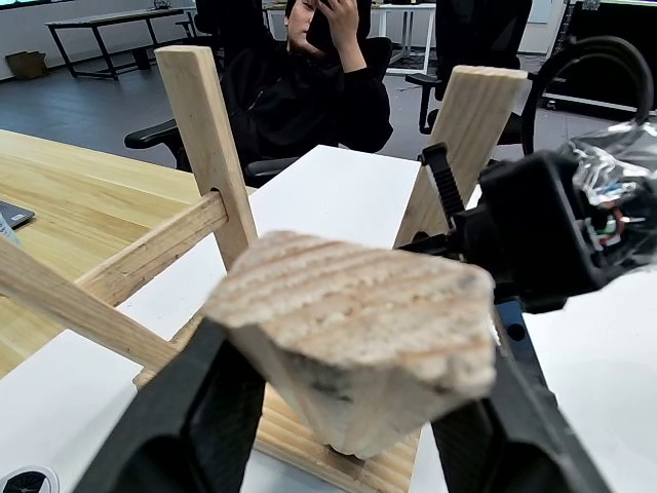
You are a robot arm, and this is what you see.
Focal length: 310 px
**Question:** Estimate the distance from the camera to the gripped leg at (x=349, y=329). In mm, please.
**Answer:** 57 mm

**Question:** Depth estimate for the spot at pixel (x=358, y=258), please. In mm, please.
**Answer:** 68 mm

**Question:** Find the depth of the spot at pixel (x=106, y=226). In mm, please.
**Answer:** 479 mm

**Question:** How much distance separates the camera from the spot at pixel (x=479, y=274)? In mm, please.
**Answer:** 63 mm

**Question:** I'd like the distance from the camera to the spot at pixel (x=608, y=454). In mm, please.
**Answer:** 231 mm

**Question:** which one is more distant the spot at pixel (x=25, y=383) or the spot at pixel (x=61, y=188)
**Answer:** The spot at pixel (x=61, y=188)

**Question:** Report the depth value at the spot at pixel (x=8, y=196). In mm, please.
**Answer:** 537 mm

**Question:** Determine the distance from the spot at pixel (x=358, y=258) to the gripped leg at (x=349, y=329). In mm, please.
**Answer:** 18 mm

